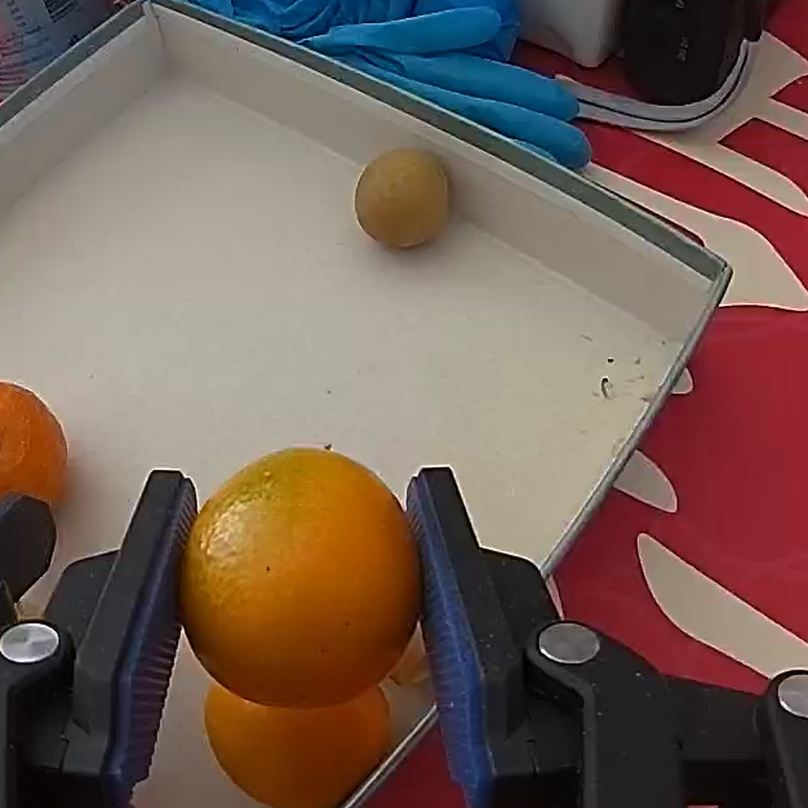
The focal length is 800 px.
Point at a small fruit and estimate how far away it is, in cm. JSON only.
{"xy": [404, 189], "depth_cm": 20.6}
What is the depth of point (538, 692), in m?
0.074
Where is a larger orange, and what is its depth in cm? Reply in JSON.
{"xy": [296, 573], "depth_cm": 9.4}
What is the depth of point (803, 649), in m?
0.141
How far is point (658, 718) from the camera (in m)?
0.064
